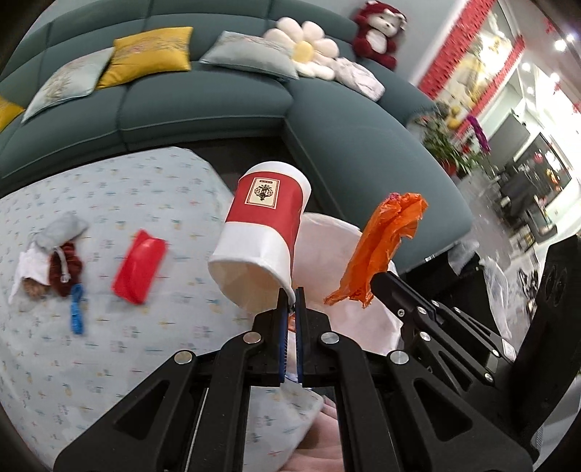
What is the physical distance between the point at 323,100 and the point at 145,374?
3.410ft

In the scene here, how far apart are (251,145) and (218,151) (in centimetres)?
19.8

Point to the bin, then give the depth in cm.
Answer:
[327, 246], 41.7 cm

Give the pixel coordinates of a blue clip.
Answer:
(76, 314)

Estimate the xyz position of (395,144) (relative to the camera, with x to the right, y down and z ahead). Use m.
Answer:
(0.426, -0.372, 0.786)

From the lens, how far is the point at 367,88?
3.619 feet

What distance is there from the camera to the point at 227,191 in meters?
0.496

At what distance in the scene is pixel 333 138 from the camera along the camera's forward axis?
26.99 inches

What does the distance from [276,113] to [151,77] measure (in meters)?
0.564

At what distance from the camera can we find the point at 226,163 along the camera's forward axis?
1018 mm

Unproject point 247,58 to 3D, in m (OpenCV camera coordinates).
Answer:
(-0.181, -0.739, 0.701)

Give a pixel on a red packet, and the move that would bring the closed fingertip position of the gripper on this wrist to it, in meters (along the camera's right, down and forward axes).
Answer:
[139,264], offset (-0.184, 0.000, 0.094)

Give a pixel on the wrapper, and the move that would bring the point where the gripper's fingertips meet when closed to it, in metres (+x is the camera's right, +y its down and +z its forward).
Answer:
[385,246], offset (0.066, -0.027, 0.018)

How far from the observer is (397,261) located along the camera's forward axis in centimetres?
54.4

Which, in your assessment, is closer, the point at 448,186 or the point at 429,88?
the point at 448,186

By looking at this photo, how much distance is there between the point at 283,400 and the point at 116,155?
0.952m

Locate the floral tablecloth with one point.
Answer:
[108,345]

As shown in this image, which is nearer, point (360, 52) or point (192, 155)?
point (192, 155)

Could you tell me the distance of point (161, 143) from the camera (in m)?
0.710

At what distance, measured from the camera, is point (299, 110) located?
2.608ft

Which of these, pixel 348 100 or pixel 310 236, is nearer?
pixel 310 236

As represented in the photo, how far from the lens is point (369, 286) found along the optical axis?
0.161 m
